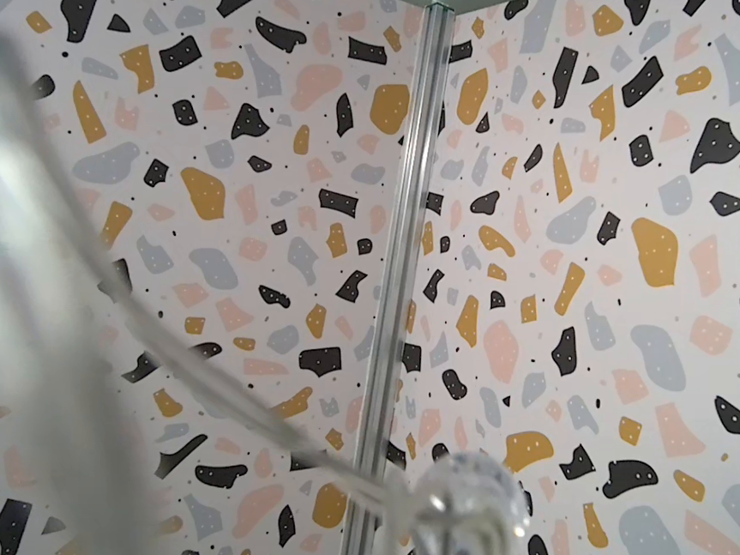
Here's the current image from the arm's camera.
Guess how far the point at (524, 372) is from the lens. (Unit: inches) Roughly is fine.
About 23 inches.
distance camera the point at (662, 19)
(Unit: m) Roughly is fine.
About 0.47 metres.
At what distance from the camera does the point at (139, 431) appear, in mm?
About 705 millimetres.
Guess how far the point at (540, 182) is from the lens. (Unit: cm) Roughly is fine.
About 58 centimetres.
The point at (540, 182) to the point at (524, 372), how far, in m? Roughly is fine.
About 0.19 metres.
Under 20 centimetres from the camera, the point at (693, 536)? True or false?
False.
